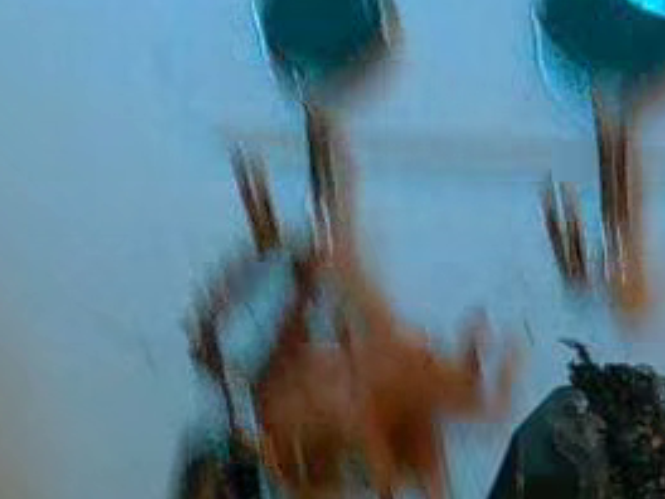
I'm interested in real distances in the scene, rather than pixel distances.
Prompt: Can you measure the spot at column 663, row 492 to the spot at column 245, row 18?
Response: Around 95 mm, point to point.

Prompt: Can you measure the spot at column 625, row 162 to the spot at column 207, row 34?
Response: Around 67 mm, point to point.

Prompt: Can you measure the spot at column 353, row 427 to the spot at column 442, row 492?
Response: Around 15 mm, point to point.

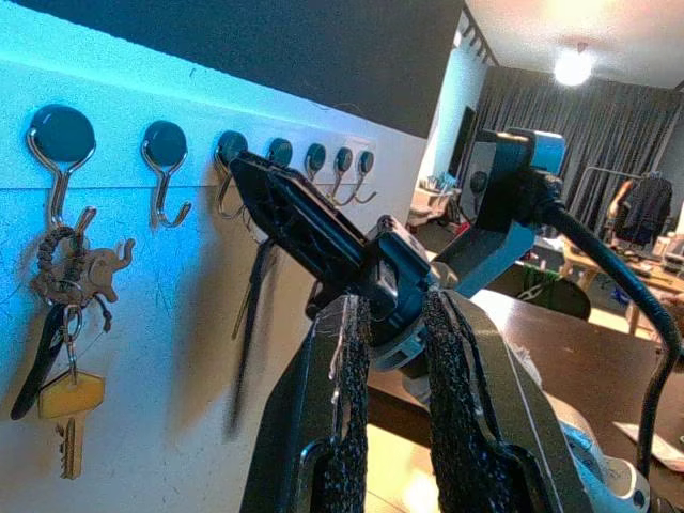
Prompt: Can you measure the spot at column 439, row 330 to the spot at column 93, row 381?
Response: Around 137 mm, point to point.

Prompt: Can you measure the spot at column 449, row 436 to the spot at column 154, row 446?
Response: Around 210 mm, point to point.

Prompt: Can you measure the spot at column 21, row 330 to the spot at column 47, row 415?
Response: Around 31 mm, point to point.

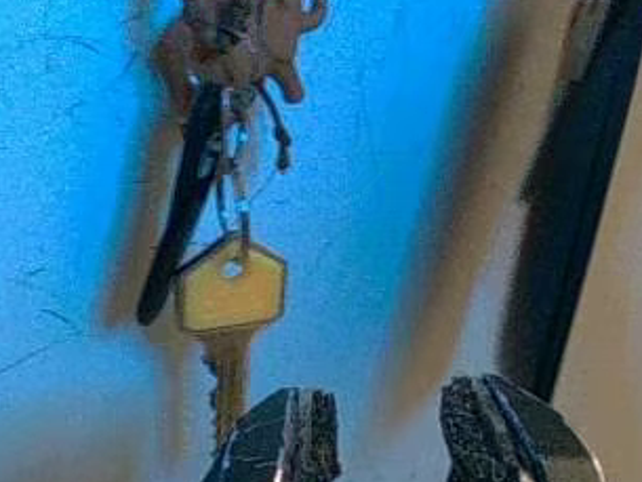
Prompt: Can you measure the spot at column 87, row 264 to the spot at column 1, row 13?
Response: Around 45 mm, point to point.

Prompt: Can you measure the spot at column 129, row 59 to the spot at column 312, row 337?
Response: Around 83 mm, point to point.

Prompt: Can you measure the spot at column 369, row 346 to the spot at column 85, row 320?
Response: Around 87 mm, point to point.

